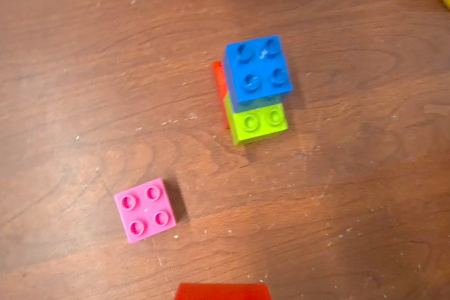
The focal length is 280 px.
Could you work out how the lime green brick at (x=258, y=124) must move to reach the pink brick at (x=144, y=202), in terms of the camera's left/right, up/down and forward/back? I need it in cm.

left by 7.2 cm / down by 4.5 cm / forward by 1.1 cm

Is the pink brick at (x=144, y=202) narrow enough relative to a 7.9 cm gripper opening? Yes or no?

yes

